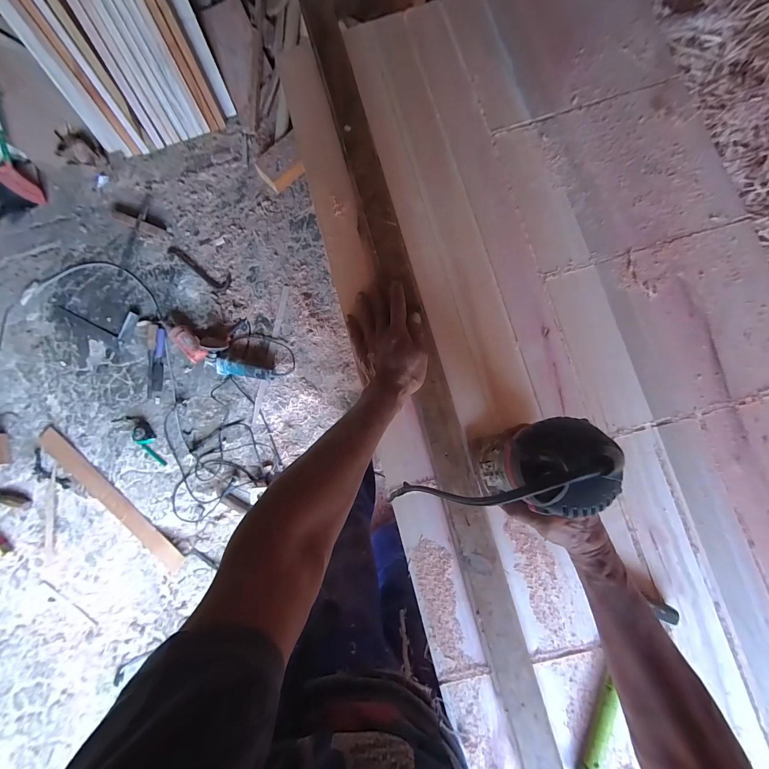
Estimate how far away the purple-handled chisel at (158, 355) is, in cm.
126.1
